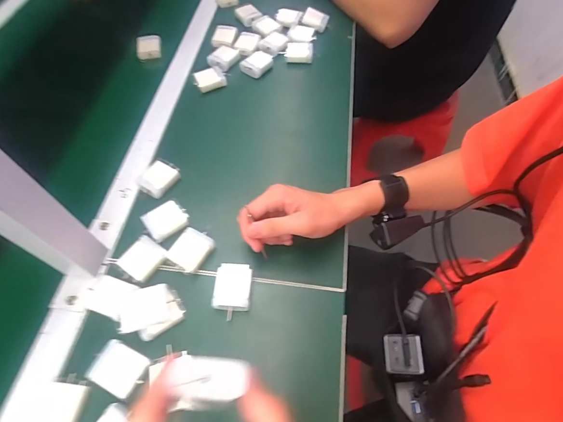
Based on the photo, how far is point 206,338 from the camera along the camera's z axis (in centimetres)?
35.4

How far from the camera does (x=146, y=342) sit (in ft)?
1.147

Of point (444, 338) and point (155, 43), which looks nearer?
point (444, 338)

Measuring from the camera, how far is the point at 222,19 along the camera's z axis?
644 millimetres

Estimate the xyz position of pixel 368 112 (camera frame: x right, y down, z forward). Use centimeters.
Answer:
(22.8, -26.0, 84.6)

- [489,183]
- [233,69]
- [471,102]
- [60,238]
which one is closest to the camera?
[60,238]

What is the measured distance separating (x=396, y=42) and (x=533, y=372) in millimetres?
600

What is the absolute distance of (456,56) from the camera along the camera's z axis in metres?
0.778

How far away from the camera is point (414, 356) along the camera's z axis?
42.6 centimetres

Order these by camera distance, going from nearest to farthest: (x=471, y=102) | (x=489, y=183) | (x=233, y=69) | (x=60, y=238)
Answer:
(x=60, y=238)
(x=489, y=183)
(x=233, y=69)
(x=471, y=102)

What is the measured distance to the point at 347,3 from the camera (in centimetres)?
69.0

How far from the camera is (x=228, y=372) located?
0.625ft

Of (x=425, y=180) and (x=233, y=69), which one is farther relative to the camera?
(x=233, y=69)

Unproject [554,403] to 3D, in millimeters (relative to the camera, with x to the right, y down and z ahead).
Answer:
(217, 154, 257)

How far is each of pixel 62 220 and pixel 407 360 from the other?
44.3 centimetres

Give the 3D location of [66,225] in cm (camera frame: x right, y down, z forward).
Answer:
(-22.3, 1.5, 33.4)

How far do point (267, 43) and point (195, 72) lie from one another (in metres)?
0.150

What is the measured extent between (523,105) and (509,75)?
152.8cm

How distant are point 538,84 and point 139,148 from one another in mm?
1635

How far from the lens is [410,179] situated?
421 mm

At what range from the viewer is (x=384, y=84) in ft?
2.575

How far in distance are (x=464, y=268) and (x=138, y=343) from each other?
19.23 inches
